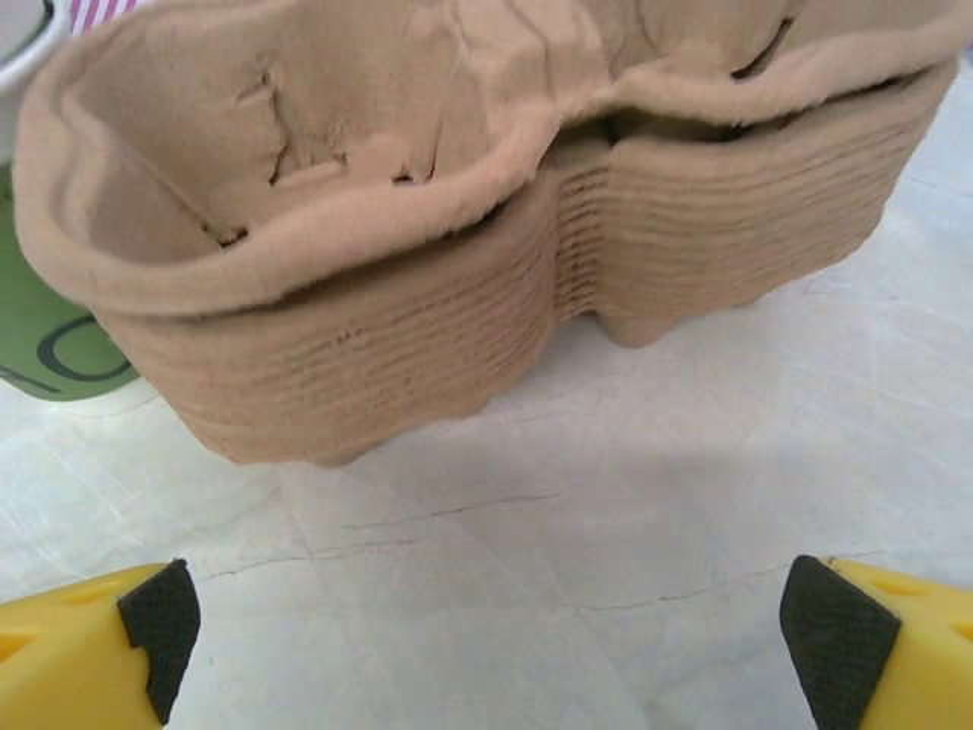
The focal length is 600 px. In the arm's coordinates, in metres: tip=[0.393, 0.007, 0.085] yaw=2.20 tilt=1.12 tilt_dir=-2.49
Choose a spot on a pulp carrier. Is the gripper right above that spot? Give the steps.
Pulp carrier: at (455, 272)
Going straight down, the gripper lands at: (505, 682)
Offset right in the image ~ -0.004 m
Offset up in the image ~ 0.054 m
Image right, in the arm's axes = (cos(yaw), sin(yaw)) = (cos(2.20), sin(2.20)) = (-0.589, 0.808)
Image up, in the arm's axes = (-sin(yaw), cos(yaw)) = (-0.808, -0.589)
Move = offset right * image right + offset up * image up = -0.004 * (-0.589, 0.808) + 0.054 * (-0.808, -0.589) = (-0.041, -0.035) m
Target = tip + move = (0.393, 0.007) + (-0.041, -0.035) = (0.352, -0.028) m
Distance to move = sqrt((-0.041)**2 + (-0.035)**2) = 0.054 m
Lined up (within 0.02 m)? 0.054 >= 0.02, so no
